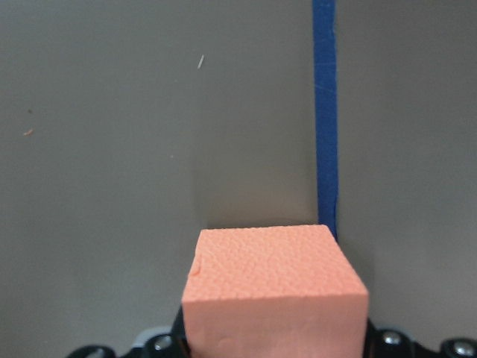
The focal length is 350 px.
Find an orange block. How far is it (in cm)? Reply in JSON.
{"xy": [272, 292], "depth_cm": 11.0}
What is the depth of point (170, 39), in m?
0.155
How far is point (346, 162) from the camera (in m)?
0.161
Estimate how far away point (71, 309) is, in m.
0.179
